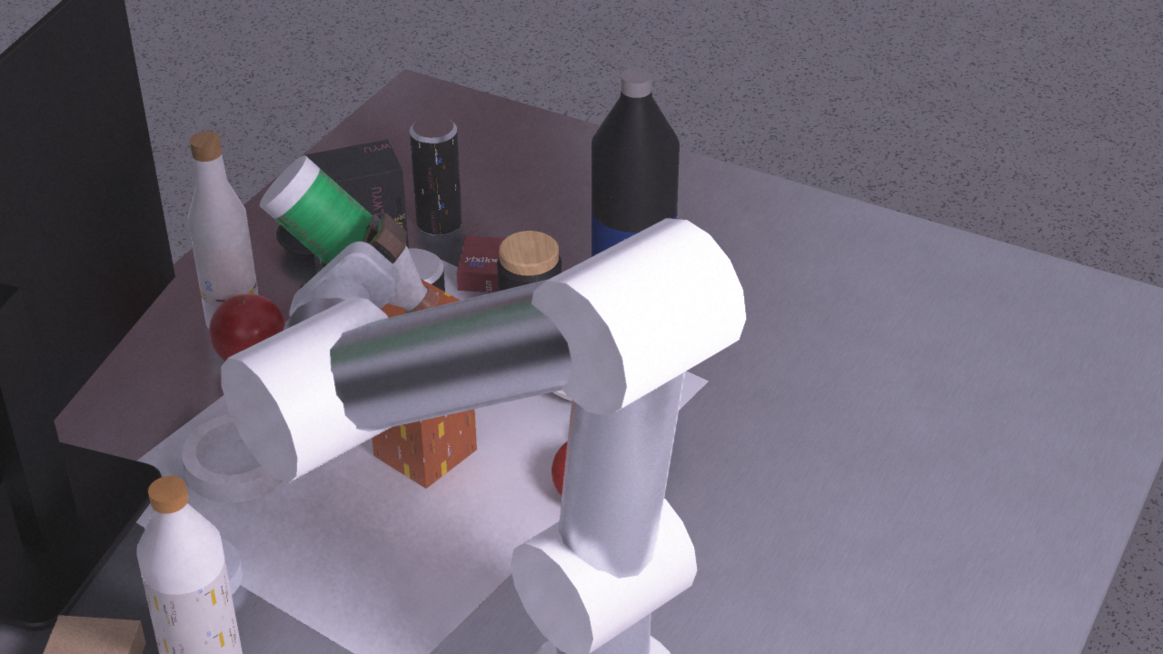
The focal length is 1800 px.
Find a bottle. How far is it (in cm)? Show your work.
Location: (185, 576)
Endpoints: (142, 576), (225, 560)
Apparent size = sqrt((225 - 142)^2 + (576 - 560)^2) = 85 px
Real size ≈ 6.7 cm
Depth = focal length * real size / apparent size = 1800 * 6.7 / 85 = 141.9 cm
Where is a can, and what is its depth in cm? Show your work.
Location: (436, 175)
Endpoints: (432, 116), (439, 236)
Apparent size = sqrt((439 - 432)^2 + (236 - 116)^2) = 120 px
Real size ≈ 14.0 cm
Depth = focal length * real size / apparent size = 1800 * 14.0 / 120 = 210.0 cm
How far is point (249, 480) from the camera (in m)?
1.719
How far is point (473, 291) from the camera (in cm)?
198.4
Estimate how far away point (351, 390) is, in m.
1.277
